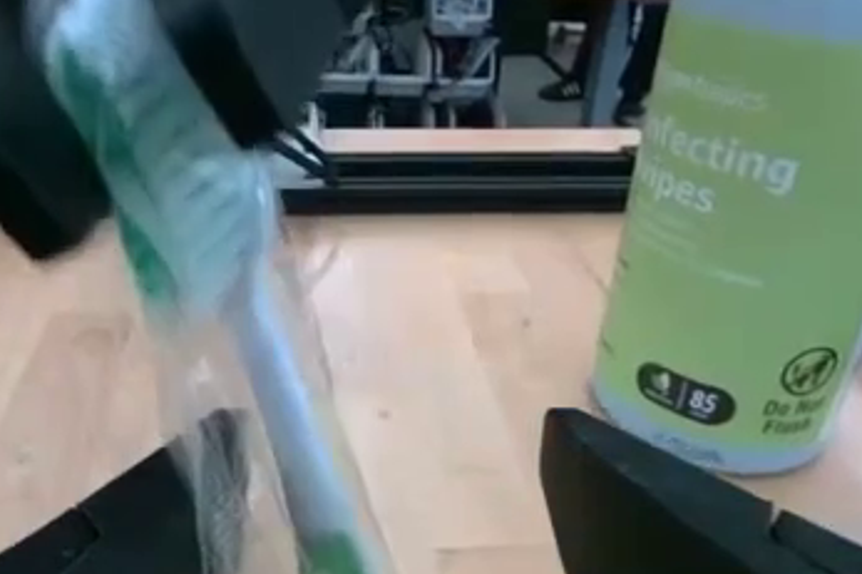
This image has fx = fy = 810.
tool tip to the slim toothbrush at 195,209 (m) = 0.06
